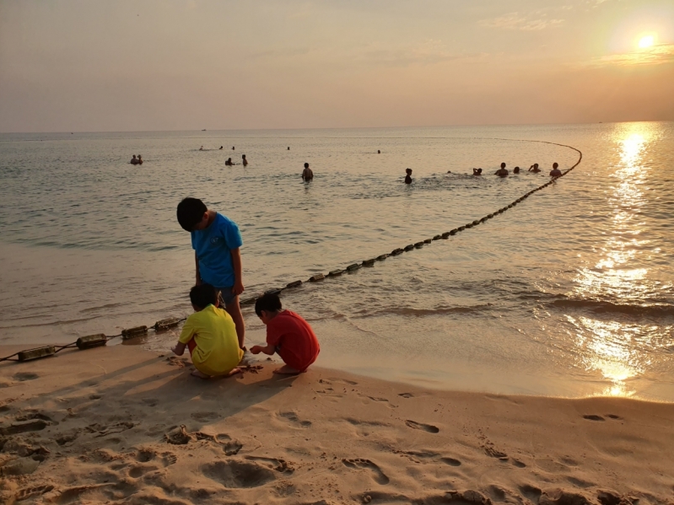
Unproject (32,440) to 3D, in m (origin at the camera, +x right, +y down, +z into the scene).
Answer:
(-2.16, 1.33, 3.58)

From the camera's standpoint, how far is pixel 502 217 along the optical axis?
581 inches

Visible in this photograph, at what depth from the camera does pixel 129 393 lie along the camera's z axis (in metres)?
4.42

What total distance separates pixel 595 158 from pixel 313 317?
37816mm

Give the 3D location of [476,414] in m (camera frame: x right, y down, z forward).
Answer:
(1.11, 1.29, 4.02)

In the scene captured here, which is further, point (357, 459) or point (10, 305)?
point (10, 305)

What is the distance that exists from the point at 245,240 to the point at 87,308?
5.45 m

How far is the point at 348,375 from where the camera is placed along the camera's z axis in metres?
4.94

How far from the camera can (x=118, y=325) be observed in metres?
6.67

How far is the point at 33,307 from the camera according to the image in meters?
7.41

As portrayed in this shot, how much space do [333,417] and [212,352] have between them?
1291 millimetres

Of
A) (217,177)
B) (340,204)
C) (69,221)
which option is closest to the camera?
(69,221)

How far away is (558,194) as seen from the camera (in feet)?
63.7

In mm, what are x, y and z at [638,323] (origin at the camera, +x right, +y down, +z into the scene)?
(3827, 898, 6413)

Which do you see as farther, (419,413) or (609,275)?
(609,275)

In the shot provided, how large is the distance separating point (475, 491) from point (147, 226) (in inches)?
520

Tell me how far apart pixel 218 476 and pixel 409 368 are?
247cm

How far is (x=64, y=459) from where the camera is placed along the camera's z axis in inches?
131

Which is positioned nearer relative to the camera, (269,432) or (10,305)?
(269,432)

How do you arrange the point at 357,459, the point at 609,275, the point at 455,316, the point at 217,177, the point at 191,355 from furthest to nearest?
the point at 217,177 → the point at 609,275 → the point at 455,316 → the point at 191,355 → the point at 357,459

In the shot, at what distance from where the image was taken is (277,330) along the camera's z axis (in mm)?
4730

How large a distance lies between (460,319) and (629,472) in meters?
3.45

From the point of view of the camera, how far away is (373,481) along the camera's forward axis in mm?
3086
